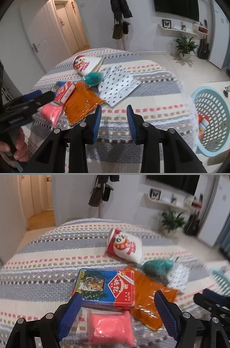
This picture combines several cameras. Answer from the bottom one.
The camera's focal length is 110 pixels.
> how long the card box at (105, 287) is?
3.4 inches
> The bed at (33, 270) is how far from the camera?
7.2 inches
